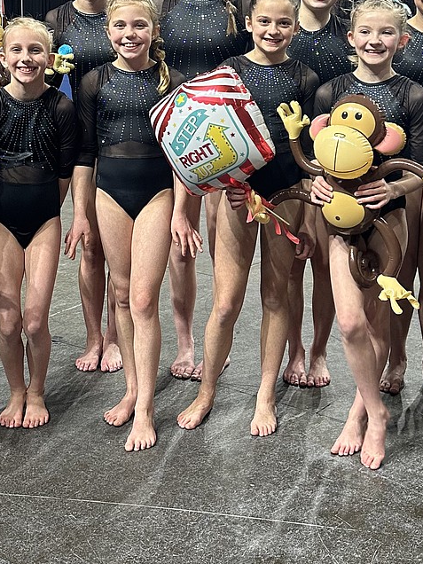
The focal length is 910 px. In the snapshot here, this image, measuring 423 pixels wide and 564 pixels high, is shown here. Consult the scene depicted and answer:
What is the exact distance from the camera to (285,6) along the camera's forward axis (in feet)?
11.1

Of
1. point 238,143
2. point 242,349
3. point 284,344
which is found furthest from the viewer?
point 242,349

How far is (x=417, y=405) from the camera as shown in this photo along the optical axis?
13.6 feet

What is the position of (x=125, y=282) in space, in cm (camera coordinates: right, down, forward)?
(-37, -1, 391)

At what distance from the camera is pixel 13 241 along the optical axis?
3.70 meters

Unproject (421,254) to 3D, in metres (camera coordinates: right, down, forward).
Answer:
(0.94, -0.13, 4.05)

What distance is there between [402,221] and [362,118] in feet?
1.87

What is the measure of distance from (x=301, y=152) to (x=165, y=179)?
0.63 metres

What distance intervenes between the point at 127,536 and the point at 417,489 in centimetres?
106

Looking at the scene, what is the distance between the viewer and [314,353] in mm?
4383

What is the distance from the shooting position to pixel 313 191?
3.28m

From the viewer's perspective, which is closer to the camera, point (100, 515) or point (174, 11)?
point (100, 515)

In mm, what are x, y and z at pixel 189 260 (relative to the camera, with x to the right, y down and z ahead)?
(-108, -114, 4472)

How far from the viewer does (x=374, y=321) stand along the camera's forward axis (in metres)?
3.71

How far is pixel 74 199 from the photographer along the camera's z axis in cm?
384

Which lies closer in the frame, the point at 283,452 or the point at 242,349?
the point at 283,452

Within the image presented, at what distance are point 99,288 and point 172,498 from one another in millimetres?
1441

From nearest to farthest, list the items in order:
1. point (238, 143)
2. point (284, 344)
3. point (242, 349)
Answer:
point (238, 143) < point (284, 344) < point (242, 349)

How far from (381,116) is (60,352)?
226cm

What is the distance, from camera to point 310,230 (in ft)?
12.6

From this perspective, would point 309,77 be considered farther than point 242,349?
No

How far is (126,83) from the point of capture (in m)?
3.58

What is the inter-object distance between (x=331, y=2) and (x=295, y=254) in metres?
1.15
